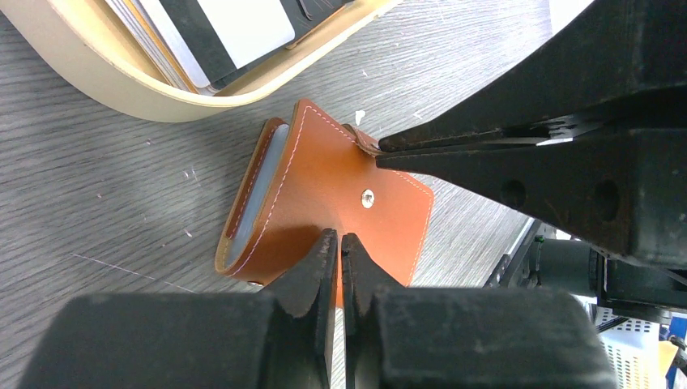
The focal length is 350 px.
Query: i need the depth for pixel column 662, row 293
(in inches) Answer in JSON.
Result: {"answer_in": 12.2}
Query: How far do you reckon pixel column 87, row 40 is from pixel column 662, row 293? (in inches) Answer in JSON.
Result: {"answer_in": 17.0}
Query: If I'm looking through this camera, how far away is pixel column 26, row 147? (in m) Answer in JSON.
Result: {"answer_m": 0.098}
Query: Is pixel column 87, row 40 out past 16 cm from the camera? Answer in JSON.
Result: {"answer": false}
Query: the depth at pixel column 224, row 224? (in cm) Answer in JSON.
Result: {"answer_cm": 14.2}
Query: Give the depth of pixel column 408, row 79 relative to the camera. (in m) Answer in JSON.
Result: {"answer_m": 0.242}
